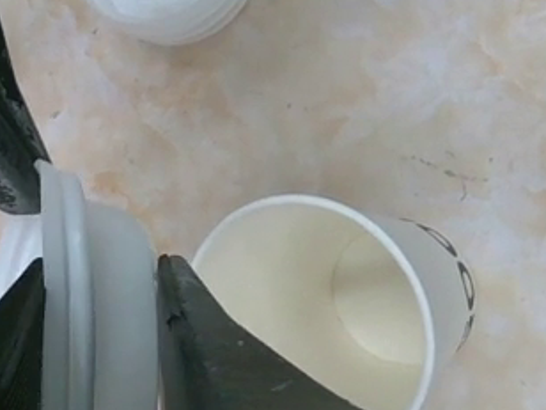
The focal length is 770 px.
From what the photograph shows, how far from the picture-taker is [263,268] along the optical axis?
306mm

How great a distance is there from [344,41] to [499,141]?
0.266 ft

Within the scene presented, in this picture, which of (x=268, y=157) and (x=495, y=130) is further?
(x=268, y=157)

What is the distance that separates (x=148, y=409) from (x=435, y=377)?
0.449 feet

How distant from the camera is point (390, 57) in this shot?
0.358 meters

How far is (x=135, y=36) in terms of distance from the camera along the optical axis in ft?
1.268

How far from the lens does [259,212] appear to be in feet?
0.881

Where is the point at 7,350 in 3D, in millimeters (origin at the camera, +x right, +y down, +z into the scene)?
(-33, 18, 92)

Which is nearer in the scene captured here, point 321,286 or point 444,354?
point 444,354

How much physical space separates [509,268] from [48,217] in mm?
242

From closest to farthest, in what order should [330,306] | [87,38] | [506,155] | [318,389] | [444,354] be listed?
1. [318,389]
2. [444,354]
3. [506,155]
4. [330,306]
5. [87,38]

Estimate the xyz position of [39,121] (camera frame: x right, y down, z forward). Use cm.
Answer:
(-14.4, -5.1, 45.7)

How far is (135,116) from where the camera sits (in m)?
0.422

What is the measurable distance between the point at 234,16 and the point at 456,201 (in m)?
0.141

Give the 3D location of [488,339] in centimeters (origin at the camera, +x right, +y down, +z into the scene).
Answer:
(8.6, 5.5, 34.3)

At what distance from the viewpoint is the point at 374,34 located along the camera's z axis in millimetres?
361

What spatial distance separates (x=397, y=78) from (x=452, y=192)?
5.5 centimetres

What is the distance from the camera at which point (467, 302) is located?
0.328m

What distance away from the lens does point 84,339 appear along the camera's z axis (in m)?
0.124

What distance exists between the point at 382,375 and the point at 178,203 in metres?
0.135

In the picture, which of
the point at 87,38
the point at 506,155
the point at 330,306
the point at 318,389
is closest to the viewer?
the point at 318,389

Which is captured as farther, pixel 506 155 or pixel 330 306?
pixel 330 306

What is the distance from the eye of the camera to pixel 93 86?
436mm
